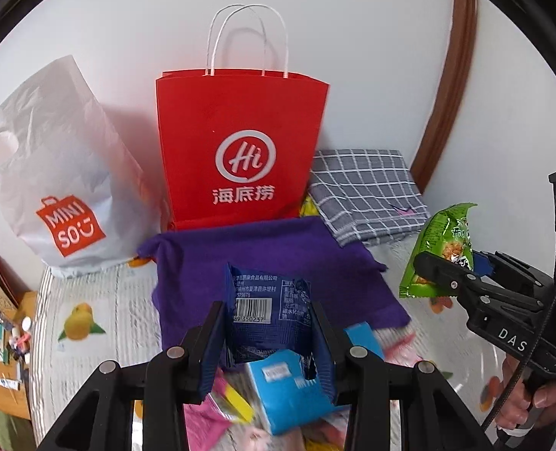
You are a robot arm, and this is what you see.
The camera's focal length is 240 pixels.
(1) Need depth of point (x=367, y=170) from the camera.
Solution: 52.9 centimetres.
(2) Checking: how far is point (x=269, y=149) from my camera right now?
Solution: 32.0 centimetres.
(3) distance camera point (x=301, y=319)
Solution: 10.0 centimetres.
